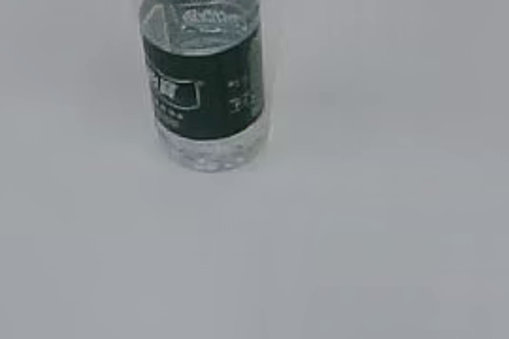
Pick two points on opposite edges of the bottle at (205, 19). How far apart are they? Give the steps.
Physical size ≈ 5.1 cm
Edges: (140, 24), (258, 16)
Size in pixels = √((258 − 140)² + (24 − 16)²) = 118 px
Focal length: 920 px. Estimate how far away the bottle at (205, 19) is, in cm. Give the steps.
Depth = focal length × physical size ÷ size in pixels = 920 × 5.1 ÷ 118 = 39.8 cm
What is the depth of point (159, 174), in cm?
45.3
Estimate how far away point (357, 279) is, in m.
0.419
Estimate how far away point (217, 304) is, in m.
0.409
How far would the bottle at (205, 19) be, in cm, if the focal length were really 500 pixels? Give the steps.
Depth = focal length × physical size ÷ size in pixels = 500 × 5.1 ÷ 118 = 21.6 cm
